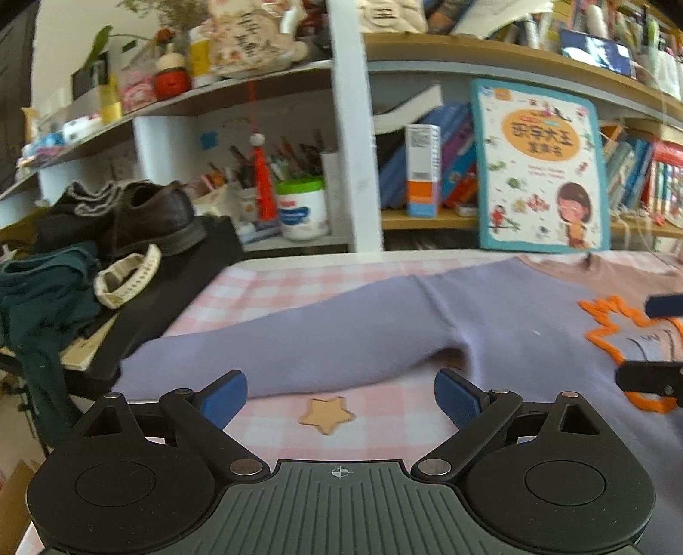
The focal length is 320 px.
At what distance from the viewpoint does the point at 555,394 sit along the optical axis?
17.3 cm

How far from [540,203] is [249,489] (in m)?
0.513

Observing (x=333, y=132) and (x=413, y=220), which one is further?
(x=333, y=132)

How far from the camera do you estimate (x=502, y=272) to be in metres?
0.350

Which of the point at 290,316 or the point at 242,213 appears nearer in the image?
the point at 290,316

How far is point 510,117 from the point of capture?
414 millimetres

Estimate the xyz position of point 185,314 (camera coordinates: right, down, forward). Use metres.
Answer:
(-0.179, 0.041, 0.336)

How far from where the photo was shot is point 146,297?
0.322 meters

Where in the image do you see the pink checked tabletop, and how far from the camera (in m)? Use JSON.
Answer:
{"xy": [383, 411], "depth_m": 0.198}

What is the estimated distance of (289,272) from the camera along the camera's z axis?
435mm

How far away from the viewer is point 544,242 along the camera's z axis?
1.370 feet

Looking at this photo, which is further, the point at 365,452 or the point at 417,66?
the point at 417,66

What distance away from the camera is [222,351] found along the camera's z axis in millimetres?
272

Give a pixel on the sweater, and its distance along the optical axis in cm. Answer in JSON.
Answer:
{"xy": [491, 325], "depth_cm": 25.5}

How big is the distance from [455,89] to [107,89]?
36.05 inches

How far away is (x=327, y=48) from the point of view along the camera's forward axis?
1.382 ft

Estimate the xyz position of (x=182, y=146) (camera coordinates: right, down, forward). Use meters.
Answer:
(-0.367, -0.309, 0.635)

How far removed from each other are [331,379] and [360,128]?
0.333 metres

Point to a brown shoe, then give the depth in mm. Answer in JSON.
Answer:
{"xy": [155, 217], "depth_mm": 370}

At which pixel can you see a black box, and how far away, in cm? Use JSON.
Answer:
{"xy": [168, 299], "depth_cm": 33.0}

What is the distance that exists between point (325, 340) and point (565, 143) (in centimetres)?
48.6
